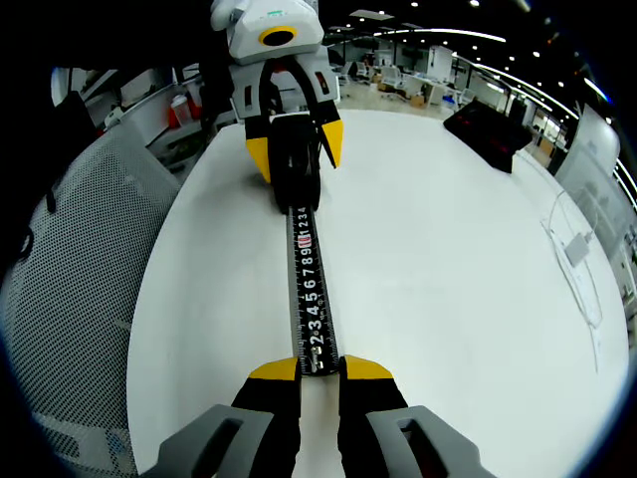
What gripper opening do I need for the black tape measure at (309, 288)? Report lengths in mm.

Somewhere near 26 mm.

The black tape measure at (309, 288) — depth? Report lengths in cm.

That's 14.6 cm.

